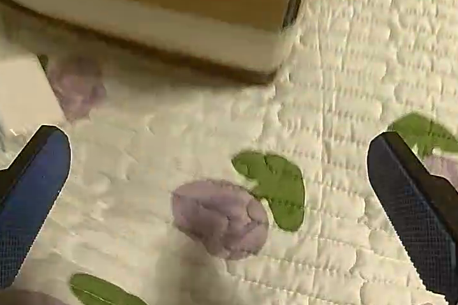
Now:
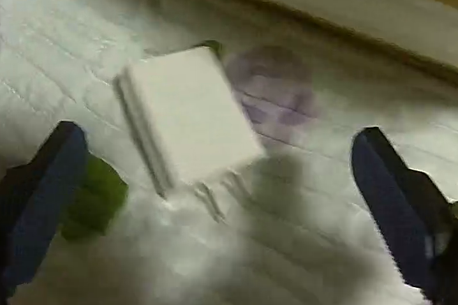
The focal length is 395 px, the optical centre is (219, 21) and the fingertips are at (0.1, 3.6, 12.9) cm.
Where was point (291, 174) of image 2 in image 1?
[85, 135]
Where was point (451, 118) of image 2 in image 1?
[206, 95]
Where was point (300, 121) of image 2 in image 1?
[93, 102]
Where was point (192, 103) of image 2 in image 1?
[23, 92]
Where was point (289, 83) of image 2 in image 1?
[88, 79]
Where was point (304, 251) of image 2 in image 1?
[90, 183]
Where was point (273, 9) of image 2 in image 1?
[84, 31]
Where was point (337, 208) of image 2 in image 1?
[113, 155]
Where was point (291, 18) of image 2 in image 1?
[96, 35]
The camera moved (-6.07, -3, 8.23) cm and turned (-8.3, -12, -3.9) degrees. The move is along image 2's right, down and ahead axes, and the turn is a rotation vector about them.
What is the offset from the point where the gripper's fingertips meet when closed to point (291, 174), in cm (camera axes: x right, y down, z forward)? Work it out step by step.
Same point in image 1: (85, 135)
Lens distortion: too large to triangulate
Depth by eye ≈ 14.1 cm
Right of the camera ≈ 2.7 cm
Down from the camera ≈ 5.8 cm
Offset = (right, down, depth) - fingertips = (2.7, 5.8, 14.1) - (0.1, 3.6, 12.9) = (2.6, 2.2, 1.2) cm
Between the fingers? no
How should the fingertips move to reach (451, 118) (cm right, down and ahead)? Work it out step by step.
Same point in image 1: (206, 95)
Lens distortion: too large to triangulate
Depth by eye ≈ 14.3 cm
Right of the camera ≈ 9.8 cm
Down from the camera ≈ 4.1 cm
Offset = (right, down, depth) - fingertips = (9.8, 4.1, 14.3) - (0.1, 3.6, 12.9) = (9.7, 0.5, 1.4) cm
Between the fingers? no
